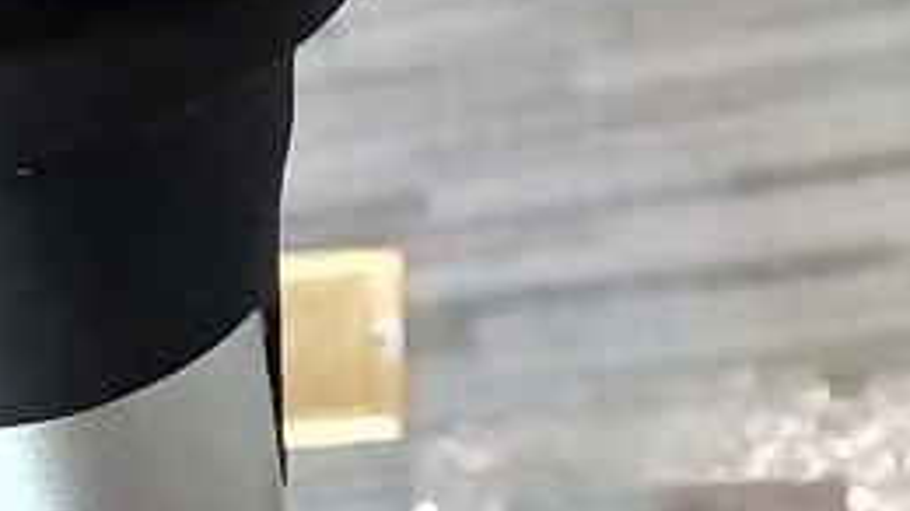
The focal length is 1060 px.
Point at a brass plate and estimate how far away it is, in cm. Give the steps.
Pixel: (344, 351)
Opposite edges: (344, 246), (344, 442)
Apparent span = 442 - 246 = 196 px
Real span ≈ 11.4 cm
Distance = focal length × real span / apparent span = 1060 × 11.4 / 196 = 61.7 cm
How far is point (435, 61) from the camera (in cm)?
68.0
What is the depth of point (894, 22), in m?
0.64
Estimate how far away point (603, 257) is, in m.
0.62
